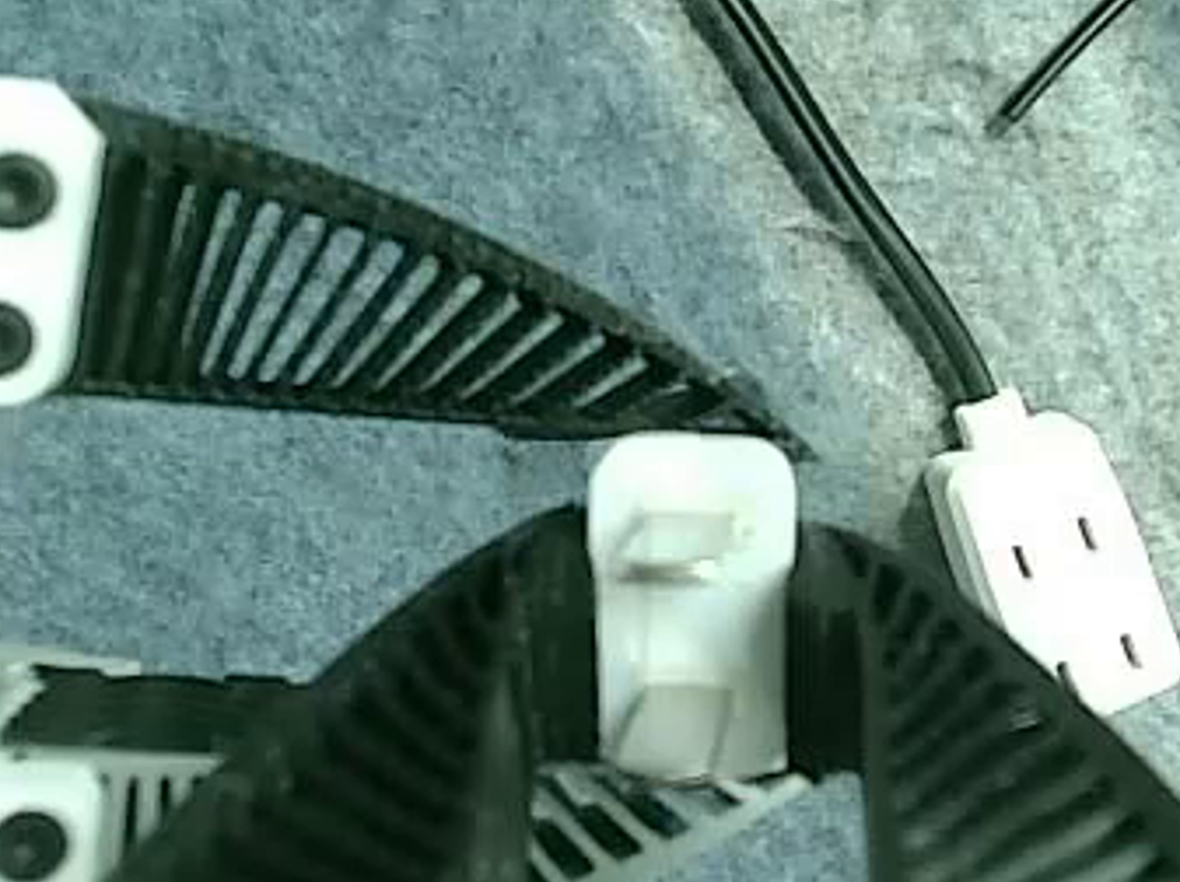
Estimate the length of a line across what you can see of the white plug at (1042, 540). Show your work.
Actual span: about 5.5 cm
Endpoints: (984, 401), (1112, 708)
Span in pixels = sqrt((1112 - 984)^2 + (708 - 401)^2) = 333 px
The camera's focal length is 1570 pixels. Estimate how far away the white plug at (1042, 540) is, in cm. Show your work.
Distance = focal length * actual span / span in pixels = 1570 * 5.5 / 333 = 25.9 cm
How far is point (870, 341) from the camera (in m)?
0.27
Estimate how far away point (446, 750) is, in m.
0.09
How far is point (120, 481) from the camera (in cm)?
25.3
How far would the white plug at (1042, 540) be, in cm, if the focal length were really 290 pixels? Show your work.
Distance = focal length * actual span / span in pixels = 290 * 5.5 / 333 = 4.8 cm
